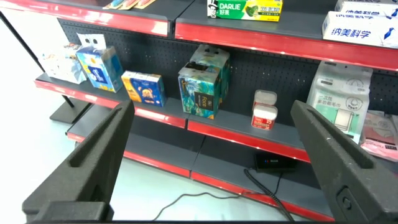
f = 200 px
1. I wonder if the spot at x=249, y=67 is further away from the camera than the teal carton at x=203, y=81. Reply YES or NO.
YES
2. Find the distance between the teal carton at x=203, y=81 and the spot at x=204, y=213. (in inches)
29 inches
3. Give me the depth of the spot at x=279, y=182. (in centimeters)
101 centimeters
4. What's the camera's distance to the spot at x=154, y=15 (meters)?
0.55 meters
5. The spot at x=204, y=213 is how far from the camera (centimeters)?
107 centimeters
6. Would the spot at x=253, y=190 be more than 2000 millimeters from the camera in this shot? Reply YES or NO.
NO
